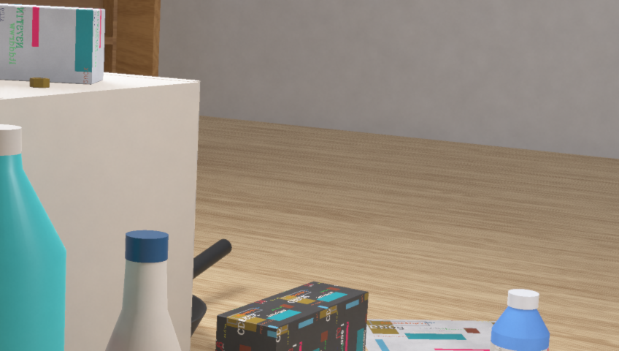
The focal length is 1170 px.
is point (x=198, y=77) closer than 930 centimetres to the camera
Write 1 for yes and 0 for no.
1
Please compute the straight-line distance between point (x=232, y=323) and the bottle at (x=520, y=325). (in cm) No need to be exact. Write numbers in words.
Twenty-eight centimetres
In the actual world, the nut at (x=39, y=82) is how far from point (x=612, y=1)? (in cm) No need to be exact. Write numbers in words.
Two hundred sixty-five centimetres
How far is the nut at (x=39, y=82) from where the picture was taken? (in cm) No need to be exact. Write numbers in words.
Eighty-eight centimetres
